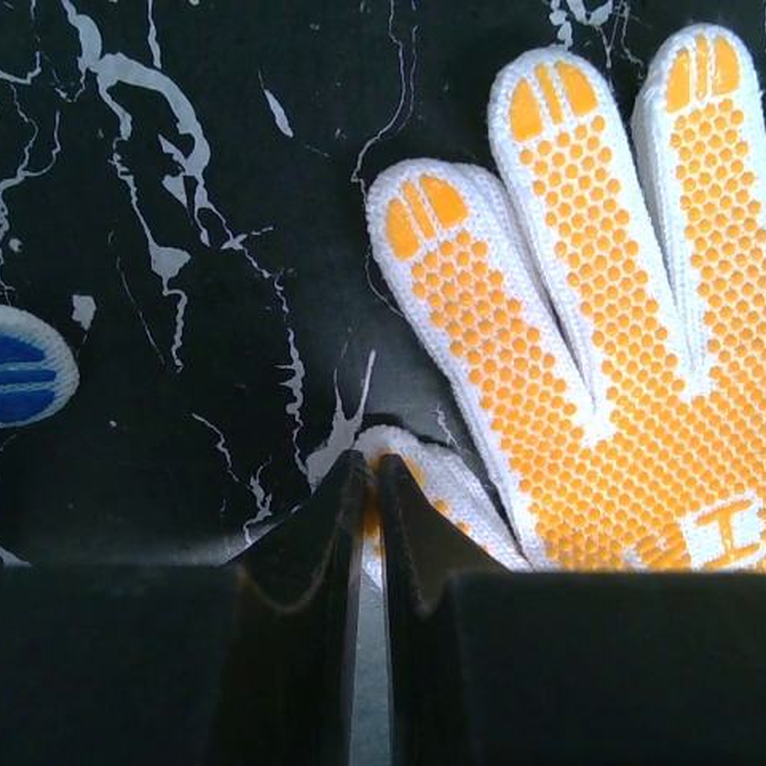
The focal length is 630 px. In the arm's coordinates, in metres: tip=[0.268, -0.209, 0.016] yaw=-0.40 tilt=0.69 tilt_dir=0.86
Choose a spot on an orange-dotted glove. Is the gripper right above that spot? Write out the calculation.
Orange-dotted glove: pixel (647, 343)
Where the gripper would land: (364, 457)
Offset right in the image: about 0.065 m
Offset up in the image: about 0.029 m
Image right, in the arm's axes = (cos(yaw), sin(yaw)) = (cos(-0.40), sin(-0.40)) = (0.921, -0.389)
Image up, in the arm's axes = (-sin(yaw), cos(yaw)) = (0.389, 0.921)
Move = offset right * image right + offset up * image up = 0.065 * (0.921, -0.389) + 0.029 * (0.389, 0.921) = (0.071, 0.001) m
New position = tip + move = (0.268, -0.209) + (0.071, 0.001) = (0.339, -0.208) m
Length of the move = sqrt(0.071^2 + 0.001^2) = 0.071 m
Lined up (within 0.02 m)? 0.071 >= 0.02, so no
